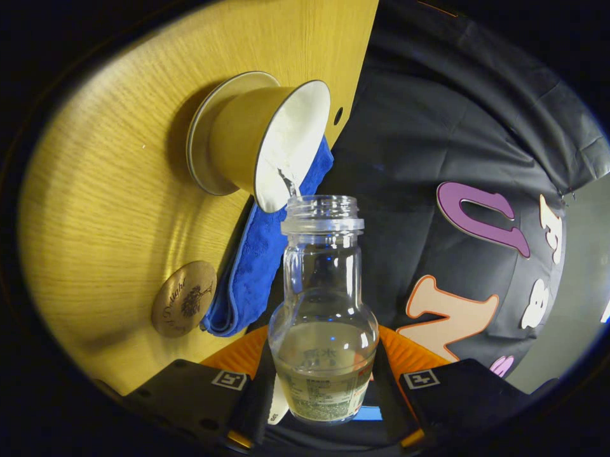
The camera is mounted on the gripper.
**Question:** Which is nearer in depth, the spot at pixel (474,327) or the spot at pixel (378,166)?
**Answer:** The spot at pixel (474,327).

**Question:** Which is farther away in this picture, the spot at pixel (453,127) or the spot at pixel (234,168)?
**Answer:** The spot at pixel (453,127).

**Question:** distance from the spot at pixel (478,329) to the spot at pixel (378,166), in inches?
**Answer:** 23.9 inches.

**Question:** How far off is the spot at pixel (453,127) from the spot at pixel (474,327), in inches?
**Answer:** 26.4 inches.

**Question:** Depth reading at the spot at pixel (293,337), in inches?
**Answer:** 3.3 inches.

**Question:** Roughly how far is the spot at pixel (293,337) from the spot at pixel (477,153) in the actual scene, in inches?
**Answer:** 28.8 inches.

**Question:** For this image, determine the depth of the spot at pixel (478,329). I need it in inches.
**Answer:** 12.6 inches.

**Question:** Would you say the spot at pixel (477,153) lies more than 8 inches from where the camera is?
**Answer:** Yes.

